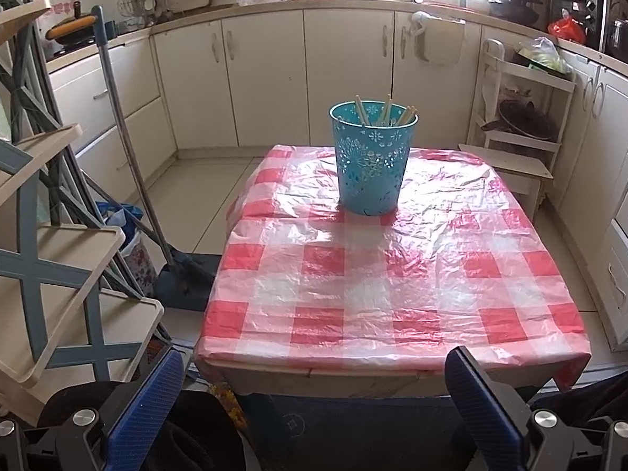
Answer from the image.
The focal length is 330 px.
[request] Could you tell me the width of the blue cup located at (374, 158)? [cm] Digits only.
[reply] 11.3
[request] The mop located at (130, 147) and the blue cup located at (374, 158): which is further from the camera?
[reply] mop
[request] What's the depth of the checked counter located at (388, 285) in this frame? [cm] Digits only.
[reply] 41.0
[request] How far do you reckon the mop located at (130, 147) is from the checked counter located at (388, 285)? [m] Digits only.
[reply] 0.561
